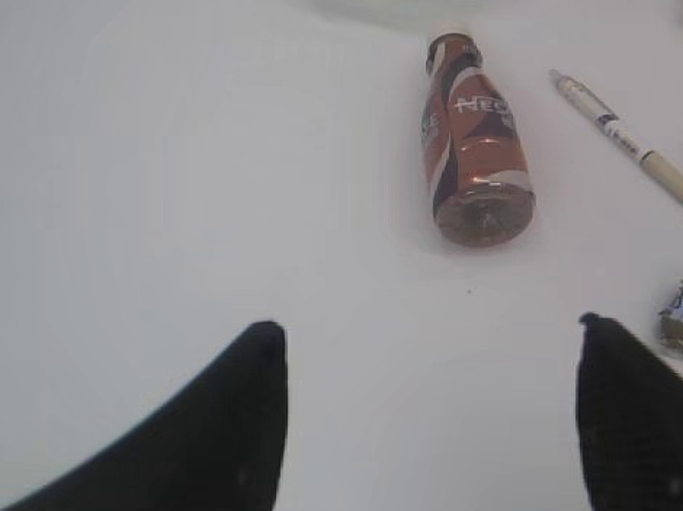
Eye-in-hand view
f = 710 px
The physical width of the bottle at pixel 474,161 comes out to 5 centimetres.
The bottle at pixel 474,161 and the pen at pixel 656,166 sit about 13 centimetres from each other.
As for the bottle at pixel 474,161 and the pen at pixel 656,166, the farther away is the pen.
